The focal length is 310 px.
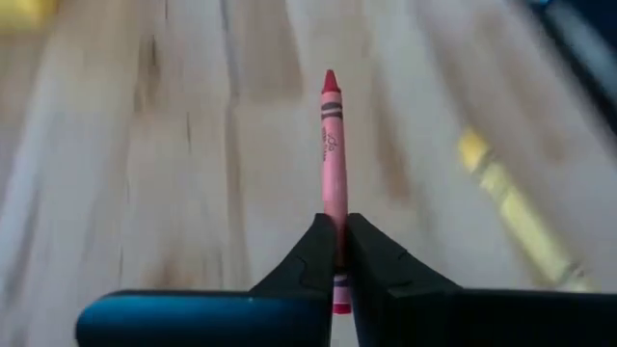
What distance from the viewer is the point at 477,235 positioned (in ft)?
0.469

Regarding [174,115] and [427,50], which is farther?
[427,50]

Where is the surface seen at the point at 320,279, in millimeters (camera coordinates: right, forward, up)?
(2, 62, -21)

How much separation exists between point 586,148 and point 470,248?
0.349 feet

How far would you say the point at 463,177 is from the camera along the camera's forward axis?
0.513 feet

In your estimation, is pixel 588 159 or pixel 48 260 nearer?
pixel 48 260

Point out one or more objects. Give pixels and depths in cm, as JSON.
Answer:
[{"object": "red crayon", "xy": [332, 153], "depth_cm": 10.7}]

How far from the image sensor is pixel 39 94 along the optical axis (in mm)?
142

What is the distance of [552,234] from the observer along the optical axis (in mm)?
149

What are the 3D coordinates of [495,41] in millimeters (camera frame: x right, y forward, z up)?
(124, 208, 90)

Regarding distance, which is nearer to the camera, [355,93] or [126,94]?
[126,94]

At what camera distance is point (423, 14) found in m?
0.209

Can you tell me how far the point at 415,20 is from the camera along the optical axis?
0.206 metres

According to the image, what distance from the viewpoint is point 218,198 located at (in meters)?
0.134

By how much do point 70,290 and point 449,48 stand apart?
231mm

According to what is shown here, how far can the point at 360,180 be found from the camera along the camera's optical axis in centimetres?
14.7

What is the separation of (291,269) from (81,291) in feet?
0.306

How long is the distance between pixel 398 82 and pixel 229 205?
0.117m
